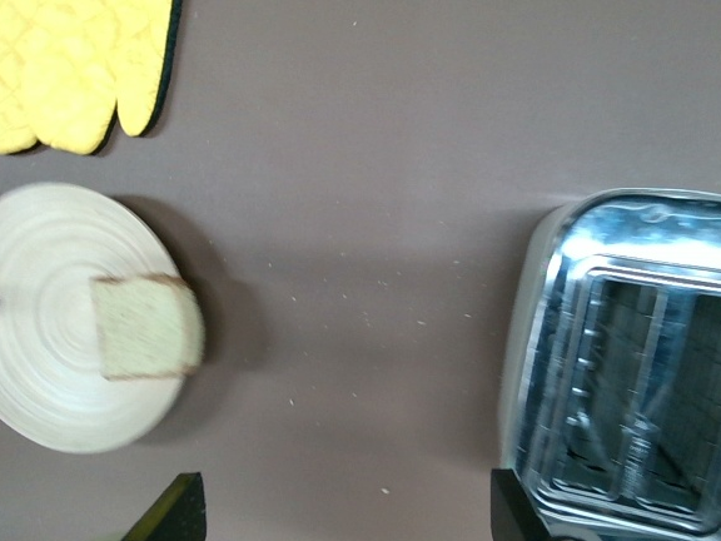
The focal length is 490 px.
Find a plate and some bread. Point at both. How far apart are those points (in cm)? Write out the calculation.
Plate: pixel (46, 237), depth ≈ 56.9 cm
Bread: pixel (149, 326), depth ≈ 52.8 cm
Difference across the image ≈ 17.6 cm
Depth difference = 56.9 - 52.8 = 4.1 cm
Straight-line distance = √(difference across the image² + depth difference²) = √(17.6² + 4.1²) = 18.1 cm
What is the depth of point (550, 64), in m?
0.44
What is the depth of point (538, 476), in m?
0.32
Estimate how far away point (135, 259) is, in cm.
55.4
